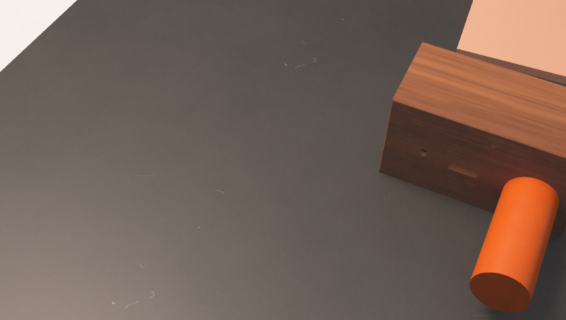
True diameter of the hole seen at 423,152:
0.5 centimetres
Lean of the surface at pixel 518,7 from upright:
90°
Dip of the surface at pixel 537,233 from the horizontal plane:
32°
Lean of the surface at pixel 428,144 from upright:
0°
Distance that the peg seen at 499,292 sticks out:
6.2 centimetres
